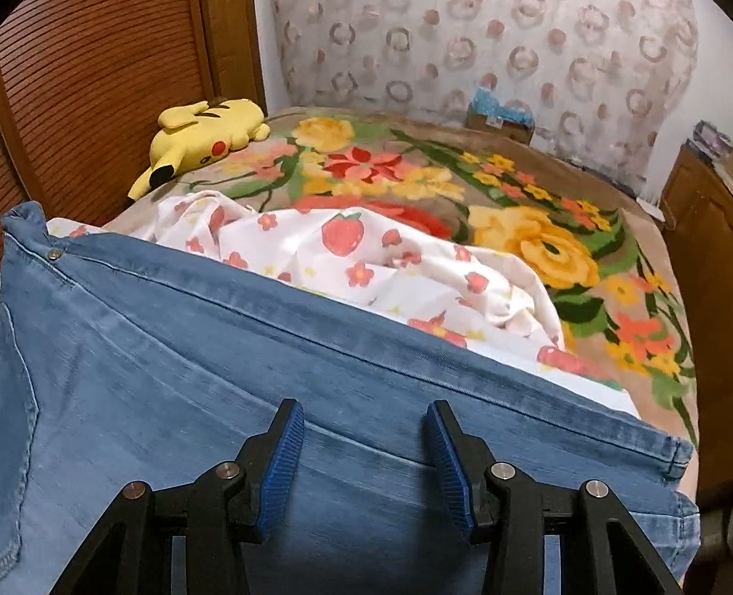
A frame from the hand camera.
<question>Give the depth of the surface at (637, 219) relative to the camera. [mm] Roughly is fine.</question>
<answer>782 millimeters</answer>
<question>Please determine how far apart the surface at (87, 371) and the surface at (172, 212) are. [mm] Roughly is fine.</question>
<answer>504 millimeters</answer>
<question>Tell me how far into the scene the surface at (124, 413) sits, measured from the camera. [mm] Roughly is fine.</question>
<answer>127 millimeters</answer>
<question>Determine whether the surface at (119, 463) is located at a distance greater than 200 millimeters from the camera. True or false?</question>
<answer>false</answer>
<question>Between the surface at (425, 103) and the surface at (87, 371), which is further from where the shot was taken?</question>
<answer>the surface at (425, 103)</answer>
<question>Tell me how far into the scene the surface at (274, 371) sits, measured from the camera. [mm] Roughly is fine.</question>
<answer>149 millimeters</answer>
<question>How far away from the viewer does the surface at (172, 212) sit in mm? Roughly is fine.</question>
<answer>550 millimeters</answer>
